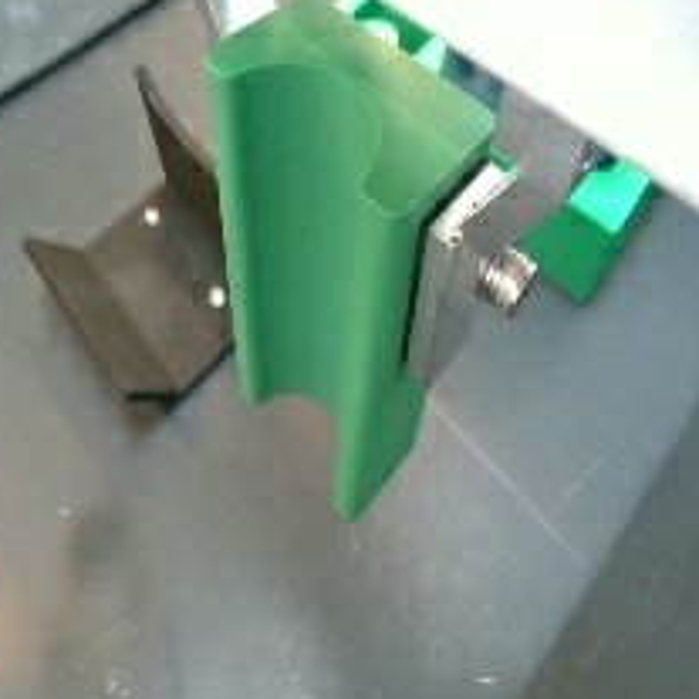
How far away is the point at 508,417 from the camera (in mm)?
299

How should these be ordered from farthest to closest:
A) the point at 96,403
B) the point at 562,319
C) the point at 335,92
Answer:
1. the point at 562,319
2. the point at 96,403
3. the point at 335,92

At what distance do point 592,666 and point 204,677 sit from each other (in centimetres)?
17.2

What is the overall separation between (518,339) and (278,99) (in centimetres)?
23.4

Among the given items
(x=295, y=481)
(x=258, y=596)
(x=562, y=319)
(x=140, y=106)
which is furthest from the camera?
(x=140, y=106)

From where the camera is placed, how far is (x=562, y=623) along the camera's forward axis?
0.253 m

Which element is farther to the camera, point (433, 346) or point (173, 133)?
point (173, 133)

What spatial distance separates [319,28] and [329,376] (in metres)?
0.083

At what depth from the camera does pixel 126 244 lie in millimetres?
348

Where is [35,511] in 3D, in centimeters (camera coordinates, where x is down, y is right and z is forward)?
(6.7, -17.2, 27.6)

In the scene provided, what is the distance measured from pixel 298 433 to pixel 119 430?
10.5cm

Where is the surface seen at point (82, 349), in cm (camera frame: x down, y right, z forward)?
(0.0, -16.8, 32.1)

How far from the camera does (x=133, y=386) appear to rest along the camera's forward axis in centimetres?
27.2

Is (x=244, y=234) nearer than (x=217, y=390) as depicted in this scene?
Yes

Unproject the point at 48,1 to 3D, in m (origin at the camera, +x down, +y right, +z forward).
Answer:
(-0.225, -0.259, 0.439)

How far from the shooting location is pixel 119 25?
47.2cm

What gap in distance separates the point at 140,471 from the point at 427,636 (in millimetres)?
166

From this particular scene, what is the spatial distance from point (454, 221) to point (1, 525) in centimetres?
28.5

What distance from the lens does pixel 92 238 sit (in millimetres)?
361

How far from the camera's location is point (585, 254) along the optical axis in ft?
1.019

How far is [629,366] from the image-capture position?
313 millimetres

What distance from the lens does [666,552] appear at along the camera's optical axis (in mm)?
241

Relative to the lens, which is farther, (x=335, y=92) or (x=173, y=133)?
(x=173, y=133)
